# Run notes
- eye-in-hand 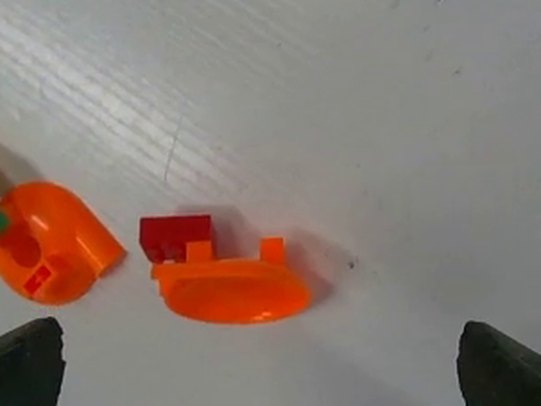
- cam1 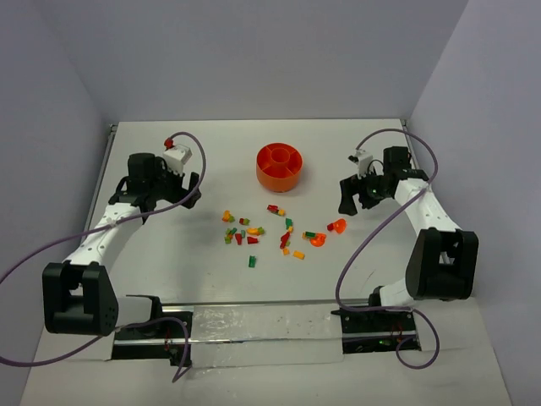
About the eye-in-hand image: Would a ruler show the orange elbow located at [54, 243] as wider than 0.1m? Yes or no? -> no
